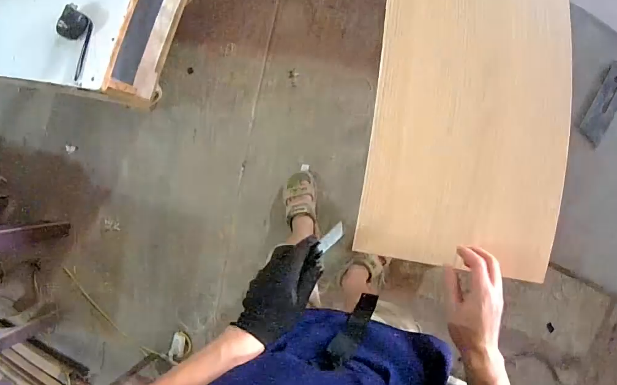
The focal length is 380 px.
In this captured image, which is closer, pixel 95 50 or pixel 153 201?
pixel 95 50

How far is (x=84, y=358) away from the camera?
1.47 m

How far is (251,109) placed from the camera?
1.36 m

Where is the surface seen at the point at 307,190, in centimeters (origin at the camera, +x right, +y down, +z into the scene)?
(-0.2, -0.7, 131.9)

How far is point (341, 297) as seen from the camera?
4.217ft

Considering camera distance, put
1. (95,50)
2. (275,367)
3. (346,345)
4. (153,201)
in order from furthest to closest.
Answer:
(153,201) > (95,50) > (346,345) > (275,367)

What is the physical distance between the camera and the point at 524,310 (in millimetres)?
1281

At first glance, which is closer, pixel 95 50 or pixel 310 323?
pixel 310 323

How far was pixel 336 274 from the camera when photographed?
133.5 cm

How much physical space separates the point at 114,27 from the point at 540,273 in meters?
0.85

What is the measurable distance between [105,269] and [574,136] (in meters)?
1.73

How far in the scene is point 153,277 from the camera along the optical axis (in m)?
1.47

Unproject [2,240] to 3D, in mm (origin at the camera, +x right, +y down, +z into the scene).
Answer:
(-1614, 211, 1503)

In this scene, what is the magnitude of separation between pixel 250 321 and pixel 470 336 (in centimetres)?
29.6

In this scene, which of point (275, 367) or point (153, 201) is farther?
point (153, 201)

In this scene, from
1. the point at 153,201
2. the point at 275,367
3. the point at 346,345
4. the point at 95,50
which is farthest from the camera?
the point at 153,201

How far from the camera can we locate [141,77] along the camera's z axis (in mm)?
1174

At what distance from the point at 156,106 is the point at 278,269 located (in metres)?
1.16

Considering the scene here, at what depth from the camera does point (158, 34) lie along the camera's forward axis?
116.4cm

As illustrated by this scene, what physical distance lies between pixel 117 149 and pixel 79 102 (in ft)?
1.09

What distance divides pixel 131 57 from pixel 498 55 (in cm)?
66.8

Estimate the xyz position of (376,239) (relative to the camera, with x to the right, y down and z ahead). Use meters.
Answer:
(0.099, 0.067, 0.538)

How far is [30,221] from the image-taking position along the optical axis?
1504 millimetres
